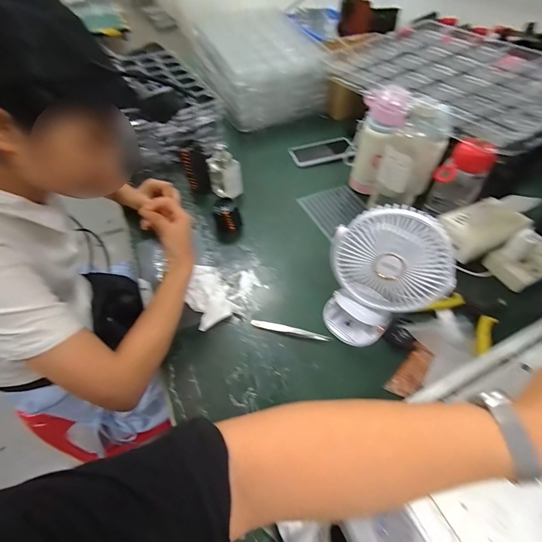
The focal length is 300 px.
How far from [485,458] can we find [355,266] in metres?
0.269

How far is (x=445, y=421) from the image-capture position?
0.213 metres

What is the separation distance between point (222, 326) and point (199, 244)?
198 mm

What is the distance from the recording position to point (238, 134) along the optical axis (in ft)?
3.037

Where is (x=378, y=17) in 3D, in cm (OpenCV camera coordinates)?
(38.3, -90.1, 108.2)

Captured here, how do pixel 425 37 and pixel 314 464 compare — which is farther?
pixel 425 37

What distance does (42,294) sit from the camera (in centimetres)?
38.1

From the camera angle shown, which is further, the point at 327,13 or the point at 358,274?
the point at 327,13

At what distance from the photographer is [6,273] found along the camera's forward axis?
0.366 metres

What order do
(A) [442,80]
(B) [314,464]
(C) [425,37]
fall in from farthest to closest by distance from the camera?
(C) [425,37] → (A) [442,80] → (B) [314,464]

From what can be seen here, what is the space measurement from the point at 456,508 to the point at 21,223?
2.004ft

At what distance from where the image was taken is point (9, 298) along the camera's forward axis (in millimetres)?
359

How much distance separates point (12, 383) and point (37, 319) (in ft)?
1.155

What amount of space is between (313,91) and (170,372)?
880 mm

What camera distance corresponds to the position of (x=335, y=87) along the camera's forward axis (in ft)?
2.993

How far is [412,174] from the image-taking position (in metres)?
0.570

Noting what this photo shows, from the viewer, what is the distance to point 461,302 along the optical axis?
0.520 metres

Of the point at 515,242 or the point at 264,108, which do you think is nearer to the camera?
the point at 515,242

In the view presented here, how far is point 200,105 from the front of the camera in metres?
0.741

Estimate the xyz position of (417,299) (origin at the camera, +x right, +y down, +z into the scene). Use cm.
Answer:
(20.1, 3.9, 41.9)

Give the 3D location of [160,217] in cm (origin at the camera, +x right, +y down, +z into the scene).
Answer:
(-18.1, -8.8, 49.9)

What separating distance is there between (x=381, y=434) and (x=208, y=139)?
2.556ft

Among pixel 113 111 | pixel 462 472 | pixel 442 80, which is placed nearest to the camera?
pixel 462 472
